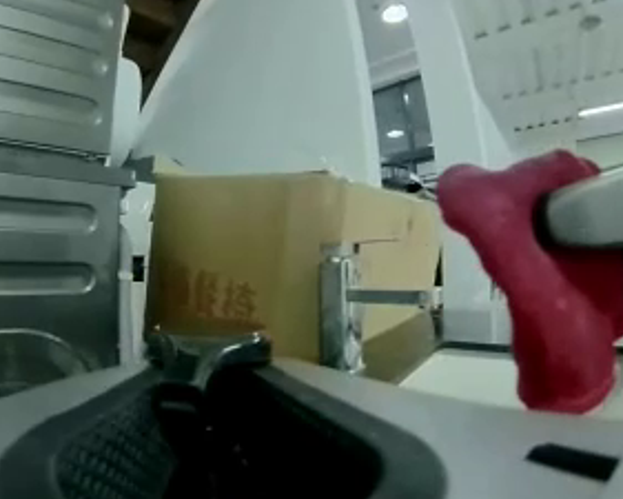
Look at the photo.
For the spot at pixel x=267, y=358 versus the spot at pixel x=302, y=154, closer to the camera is the spot at pixel x=267, y=358.
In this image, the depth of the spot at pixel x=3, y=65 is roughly 298 millimetres.
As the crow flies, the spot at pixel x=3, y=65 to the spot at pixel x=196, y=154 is 1368 millimetres.
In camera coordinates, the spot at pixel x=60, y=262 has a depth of 398 millimetres.
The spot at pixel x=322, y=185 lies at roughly 515 millimetres from the camera.
